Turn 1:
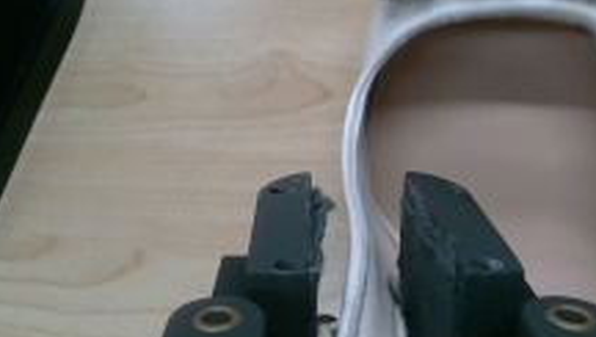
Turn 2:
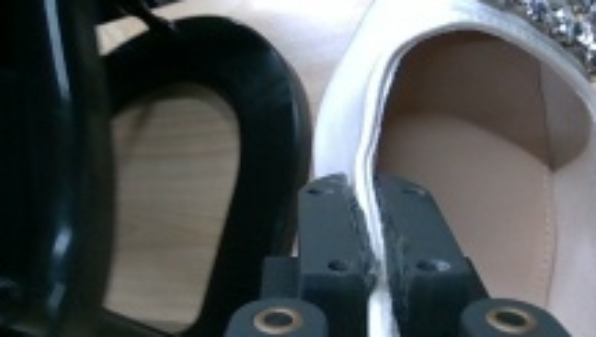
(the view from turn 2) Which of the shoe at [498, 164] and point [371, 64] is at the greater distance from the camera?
shoe at [498, 164]
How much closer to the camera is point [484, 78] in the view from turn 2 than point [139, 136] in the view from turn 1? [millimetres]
30
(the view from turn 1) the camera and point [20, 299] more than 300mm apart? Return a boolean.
false
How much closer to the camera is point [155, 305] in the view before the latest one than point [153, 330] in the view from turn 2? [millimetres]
48
